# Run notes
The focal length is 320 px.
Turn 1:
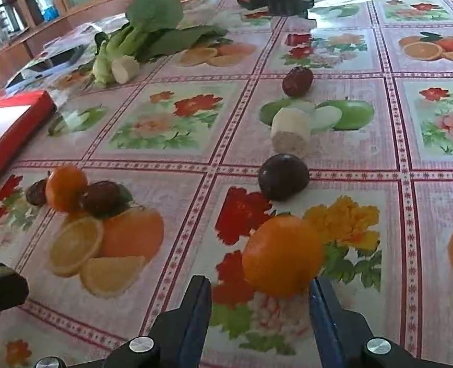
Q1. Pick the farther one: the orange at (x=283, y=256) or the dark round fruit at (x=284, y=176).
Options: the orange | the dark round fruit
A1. the dark round fruit

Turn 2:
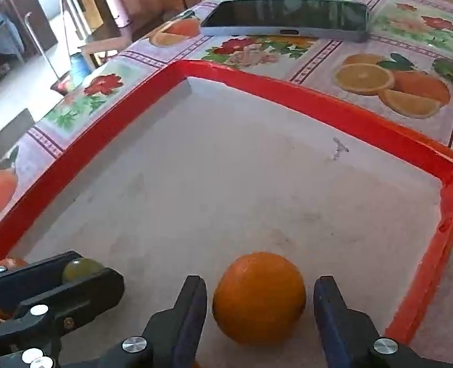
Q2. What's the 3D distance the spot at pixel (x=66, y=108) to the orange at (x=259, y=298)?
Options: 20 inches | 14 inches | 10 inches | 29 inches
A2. 10 inches

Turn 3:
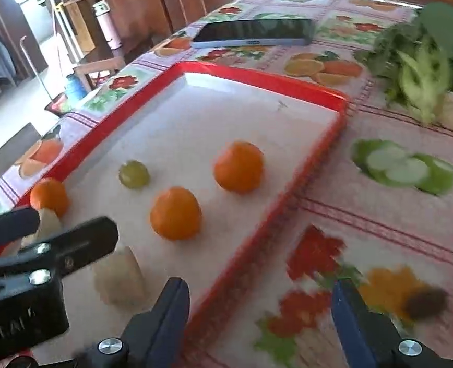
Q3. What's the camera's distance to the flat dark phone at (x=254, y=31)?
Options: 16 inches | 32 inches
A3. 16 inches

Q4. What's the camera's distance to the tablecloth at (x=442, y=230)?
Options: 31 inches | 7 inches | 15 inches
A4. 7 inches

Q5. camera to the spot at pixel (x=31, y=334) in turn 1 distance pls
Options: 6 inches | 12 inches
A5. 6 inches

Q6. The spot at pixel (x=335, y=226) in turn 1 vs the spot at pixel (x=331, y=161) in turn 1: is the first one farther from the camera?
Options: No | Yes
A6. No

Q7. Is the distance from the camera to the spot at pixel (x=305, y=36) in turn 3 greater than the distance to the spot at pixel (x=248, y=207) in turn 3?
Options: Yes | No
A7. Yes

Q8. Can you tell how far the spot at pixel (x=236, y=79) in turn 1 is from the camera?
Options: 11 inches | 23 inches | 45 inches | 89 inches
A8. 11 inches

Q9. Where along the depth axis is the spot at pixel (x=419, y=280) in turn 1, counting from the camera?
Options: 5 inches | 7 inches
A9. 5 inches

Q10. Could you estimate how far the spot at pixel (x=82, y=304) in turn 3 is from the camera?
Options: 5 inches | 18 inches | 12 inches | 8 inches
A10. 8 inches

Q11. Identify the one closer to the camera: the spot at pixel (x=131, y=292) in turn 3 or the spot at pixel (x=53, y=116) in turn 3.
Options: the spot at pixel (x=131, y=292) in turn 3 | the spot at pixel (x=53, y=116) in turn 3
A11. the spot at pixel (x=131, y=292) in turn 3

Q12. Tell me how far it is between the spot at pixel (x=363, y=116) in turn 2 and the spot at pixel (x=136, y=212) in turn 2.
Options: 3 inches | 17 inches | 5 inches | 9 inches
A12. 5 inches

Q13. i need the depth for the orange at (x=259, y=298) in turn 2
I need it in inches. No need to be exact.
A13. 4 inches

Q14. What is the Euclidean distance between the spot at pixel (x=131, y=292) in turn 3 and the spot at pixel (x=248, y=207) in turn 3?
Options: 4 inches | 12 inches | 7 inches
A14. 4 inches

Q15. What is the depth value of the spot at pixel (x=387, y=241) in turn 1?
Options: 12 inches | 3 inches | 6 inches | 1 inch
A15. 6 inches

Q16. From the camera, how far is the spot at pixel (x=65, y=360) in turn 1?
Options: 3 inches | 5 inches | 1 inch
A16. 5 inches

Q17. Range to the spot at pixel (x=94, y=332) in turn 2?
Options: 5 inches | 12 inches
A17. 5 inches

